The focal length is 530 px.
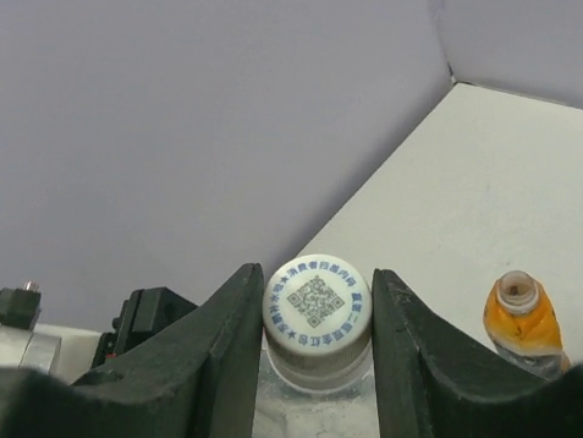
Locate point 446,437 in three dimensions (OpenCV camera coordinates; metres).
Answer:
(0.018, 0.025, 0.061)

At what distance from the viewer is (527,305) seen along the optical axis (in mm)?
399

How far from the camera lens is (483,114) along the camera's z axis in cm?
84.8

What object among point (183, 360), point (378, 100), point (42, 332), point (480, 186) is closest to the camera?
point (183, 360)

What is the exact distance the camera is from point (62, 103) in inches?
22.18

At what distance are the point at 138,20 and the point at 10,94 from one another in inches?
5.95

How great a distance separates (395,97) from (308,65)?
197 mm

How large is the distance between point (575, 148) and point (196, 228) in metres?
0.538

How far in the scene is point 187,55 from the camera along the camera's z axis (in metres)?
0.625

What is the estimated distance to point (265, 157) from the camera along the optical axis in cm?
74.7

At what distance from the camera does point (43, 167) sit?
57.4 cm

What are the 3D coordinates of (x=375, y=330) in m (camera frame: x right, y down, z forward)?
(0.021, 0.027, 0.128)

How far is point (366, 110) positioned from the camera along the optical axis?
0.834 m

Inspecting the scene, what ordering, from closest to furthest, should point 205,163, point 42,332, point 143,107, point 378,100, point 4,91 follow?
point 42,332 < point 4,91 < point 143,107 < point 205,163 < point 378,100

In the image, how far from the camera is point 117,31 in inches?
22.43

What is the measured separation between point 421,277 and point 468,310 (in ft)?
0.272

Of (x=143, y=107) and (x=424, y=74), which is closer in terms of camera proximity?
(x=143, y=107)

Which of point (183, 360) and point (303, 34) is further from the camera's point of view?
point (303, 34)

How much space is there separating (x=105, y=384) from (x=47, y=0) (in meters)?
0.549

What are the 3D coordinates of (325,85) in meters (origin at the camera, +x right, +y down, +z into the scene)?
(0.051, -0.195, 0.768)

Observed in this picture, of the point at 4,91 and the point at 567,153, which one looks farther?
the point at 567,153

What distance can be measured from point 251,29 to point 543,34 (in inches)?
16.05

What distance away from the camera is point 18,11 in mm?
510
